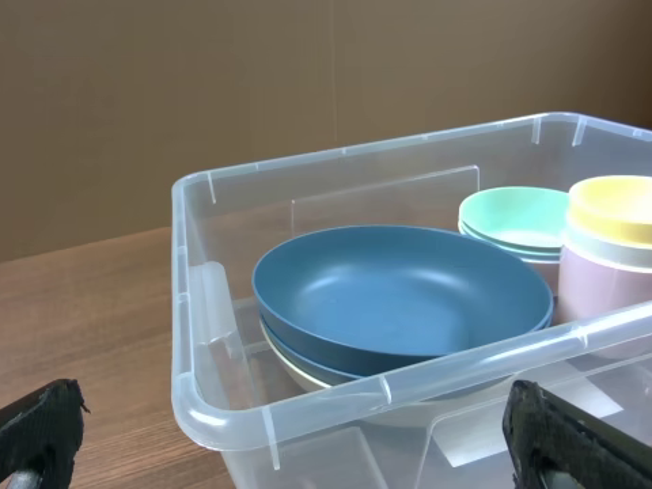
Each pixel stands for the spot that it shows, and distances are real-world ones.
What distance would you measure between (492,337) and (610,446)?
26.0cm

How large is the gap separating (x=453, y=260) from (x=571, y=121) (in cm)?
18.4

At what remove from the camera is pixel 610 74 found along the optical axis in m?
0.777

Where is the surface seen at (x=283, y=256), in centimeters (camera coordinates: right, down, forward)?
(-3.5, 0.9, 35.9)

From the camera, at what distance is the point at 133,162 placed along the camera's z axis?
544mm

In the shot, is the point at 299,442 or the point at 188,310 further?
the point at 188,310

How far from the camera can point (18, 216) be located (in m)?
0.520

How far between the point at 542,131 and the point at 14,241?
24.56 inches

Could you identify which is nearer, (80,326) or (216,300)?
(216,300)

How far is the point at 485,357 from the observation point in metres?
0.165

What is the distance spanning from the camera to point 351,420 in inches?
5.86

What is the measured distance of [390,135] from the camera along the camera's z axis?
0.667 metres

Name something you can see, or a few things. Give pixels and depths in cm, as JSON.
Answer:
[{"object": "pink cup", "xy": [607, 288], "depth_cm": 29.0}]

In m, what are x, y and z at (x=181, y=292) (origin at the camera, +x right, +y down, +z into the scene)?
(-0.072, 0.024, 0.214)

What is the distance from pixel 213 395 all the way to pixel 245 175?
23.8cm

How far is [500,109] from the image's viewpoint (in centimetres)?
72.3

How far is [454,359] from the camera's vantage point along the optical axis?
0.535 ft

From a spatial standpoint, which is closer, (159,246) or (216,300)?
(216,300)
